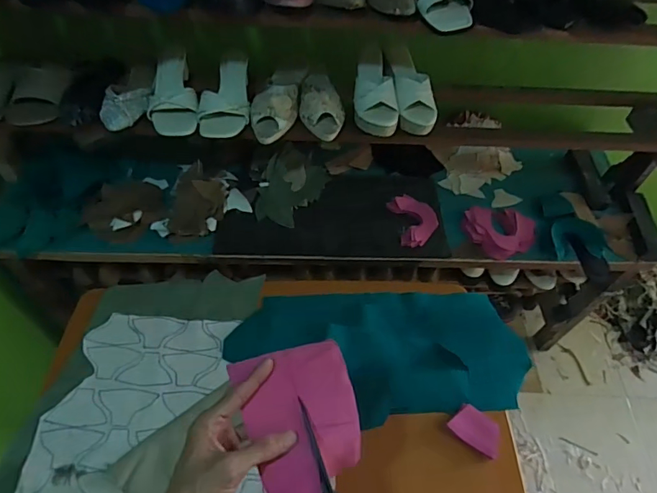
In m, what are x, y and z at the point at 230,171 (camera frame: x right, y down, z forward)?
(-0.239, -0.183, 1.131)

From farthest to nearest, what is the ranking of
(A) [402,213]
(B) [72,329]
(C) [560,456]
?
(C) [560,456]
(A) [402,213]
(B) [72,329]

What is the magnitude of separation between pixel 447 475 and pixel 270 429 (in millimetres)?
359

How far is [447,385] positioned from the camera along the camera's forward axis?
78.0cm

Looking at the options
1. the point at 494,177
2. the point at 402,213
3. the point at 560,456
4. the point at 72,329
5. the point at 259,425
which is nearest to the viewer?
the point at 259,425

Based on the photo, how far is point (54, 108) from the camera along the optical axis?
33.72 inches

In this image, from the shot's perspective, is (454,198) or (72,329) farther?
(454,198)

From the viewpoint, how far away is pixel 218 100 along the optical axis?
0.90 m

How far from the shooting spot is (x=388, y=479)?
678 mm

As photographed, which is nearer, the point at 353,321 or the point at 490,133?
the point at 353,321

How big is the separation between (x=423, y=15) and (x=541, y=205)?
24.92 inches

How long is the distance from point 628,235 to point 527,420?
67.0 cm

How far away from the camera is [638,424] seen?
4.815 feet

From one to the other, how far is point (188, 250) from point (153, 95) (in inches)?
13.07

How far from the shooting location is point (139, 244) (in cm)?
103.2

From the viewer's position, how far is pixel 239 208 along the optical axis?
1.09 metres

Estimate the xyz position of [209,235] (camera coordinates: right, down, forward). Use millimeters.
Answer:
(-271, -25, 1055)

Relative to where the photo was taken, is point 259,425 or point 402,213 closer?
point 259,425

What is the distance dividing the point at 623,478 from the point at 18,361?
173.4 cm

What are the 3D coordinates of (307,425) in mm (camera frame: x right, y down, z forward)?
(-21, 172, 445)

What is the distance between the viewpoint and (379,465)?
690mm

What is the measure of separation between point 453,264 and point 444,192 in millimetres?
199

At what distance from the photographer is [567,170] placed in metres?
1.25
